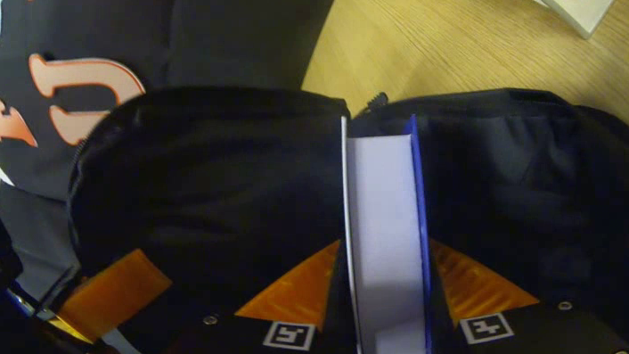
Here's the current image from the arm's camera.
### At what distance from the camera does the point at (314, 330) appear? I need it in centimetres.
Roughly 7.5cm

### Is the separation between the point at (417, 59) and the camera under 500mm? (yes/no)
Yes

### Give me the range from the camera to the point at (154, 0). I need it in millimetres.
Roughly 366mm

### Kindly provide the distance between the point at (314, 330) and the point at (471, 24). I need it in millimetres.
Roughly 268mm

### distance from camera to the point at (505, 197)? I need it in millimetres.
Roughly 138mm

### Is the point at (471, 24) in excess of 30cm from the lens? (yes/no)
No

